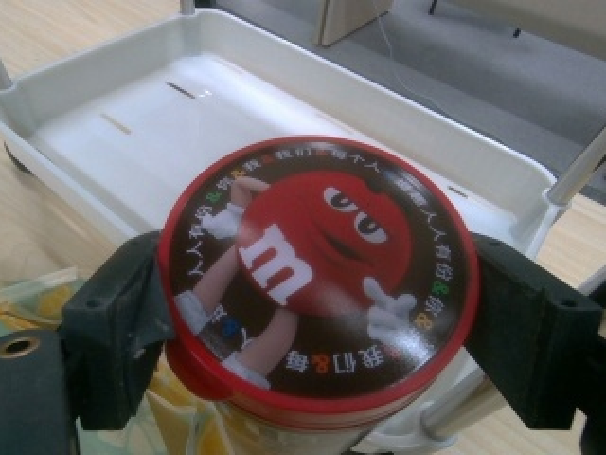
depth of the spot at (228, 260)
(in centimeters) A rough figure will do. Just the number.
8

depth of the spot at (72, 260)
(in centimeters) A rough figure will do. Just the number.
26

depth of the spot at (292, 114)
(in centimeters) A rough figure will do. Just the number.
32

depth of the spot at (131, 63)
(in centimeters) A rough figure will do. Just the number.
31

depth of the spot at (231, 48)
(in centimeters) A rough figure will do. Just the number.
35

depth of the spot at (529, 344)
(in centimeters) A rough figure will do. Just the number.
7

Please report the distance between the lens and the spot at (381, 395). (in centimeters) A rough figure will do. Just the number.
7

